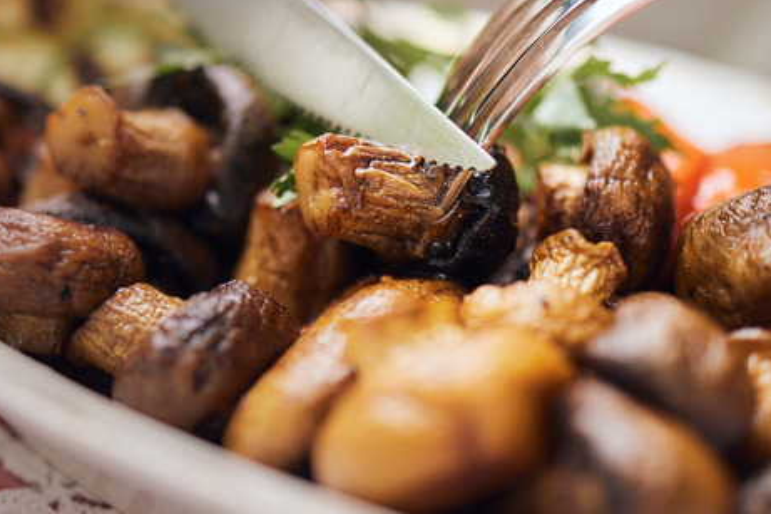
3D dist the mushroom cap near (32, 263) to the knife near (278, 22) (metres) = 0.075
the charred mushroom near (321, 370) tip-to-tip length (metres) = 0.040
